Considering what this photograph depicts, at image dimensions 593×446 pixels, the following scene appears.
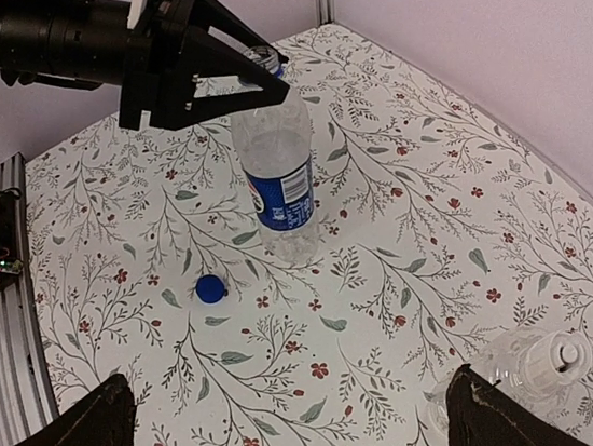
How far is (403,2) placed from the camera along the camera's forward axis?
1.838ft

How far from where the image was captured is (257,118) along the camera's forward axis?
0.251m

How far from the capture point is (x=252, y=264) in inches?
15.89

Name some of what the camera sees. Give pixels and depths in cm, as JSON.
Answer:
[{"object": "shorter plain bottle", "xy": [521, 374], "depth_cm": 17.0}]

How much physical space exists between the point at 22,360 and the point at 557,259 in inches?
26.01

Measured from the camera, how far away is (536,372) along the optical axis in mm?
157

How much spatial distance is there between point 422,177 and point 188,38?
0.358 metres

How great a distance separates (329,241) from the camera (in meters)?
0.413

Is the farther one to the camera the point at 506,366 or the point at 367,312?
the point at 367,312

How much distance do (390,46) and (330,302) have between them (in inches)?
21.27

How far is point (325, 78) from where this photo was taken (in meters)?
0.599

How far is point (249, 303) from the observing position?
14.81 inches

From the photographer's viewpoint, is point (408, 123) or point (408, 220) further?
point (408, 123)

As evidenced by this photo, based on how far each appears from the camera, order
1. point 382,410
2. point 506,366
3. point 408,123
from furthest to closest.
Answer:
point 408,123 → point 382,410 → point 506,366

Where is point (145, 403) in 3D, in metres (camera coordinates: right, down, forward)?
(-0.150, 0.182, 0.318)

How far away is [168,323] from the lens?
36.8 centimetres

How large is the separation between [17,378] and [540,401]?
0.509 meters

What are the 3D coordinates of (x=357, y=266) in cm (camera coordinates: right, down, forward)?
(6.6, 4.6, 39.1)
